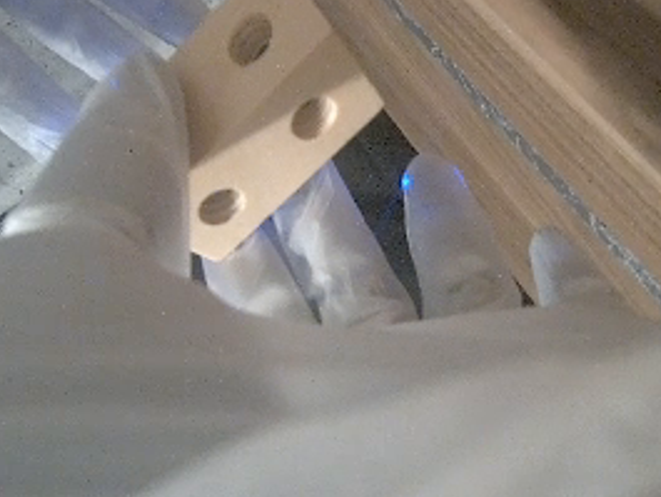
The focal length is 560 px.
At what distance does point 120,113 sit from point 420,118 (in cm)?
44.3

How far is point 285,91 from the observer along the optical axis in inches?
4.37

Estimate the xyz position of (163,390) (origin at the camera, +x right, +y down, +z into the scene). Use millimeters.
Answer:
(-16, 13, 56)

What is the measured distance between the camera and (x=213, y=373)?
0.057m

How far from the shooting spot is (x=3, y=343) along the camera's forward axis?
58 mm

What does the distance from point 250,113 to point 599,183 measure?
0.201m

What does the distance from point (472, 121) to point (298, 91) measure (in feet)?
0.946

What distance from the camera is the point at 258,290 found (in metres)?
0.133

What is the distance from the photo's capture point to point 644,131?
7.76 inches

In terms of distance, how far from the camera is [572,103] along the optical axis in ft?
0.770

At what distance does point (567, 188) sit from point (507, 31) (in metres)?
0.085

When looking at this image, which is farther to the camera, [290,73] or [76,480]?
[290,73]

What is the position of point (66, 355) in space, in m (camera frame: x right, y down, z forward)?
(-0.026, 0.010, 0.058)

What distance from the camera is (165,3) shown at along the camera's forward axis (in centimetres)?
20.7

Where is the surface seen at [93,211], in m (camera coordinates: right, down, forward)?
(-0.031, -0.004, 0.079)

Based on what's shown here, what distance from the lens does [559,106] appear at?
0.246 m

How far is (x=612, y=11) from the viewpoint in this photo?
0.581 ft
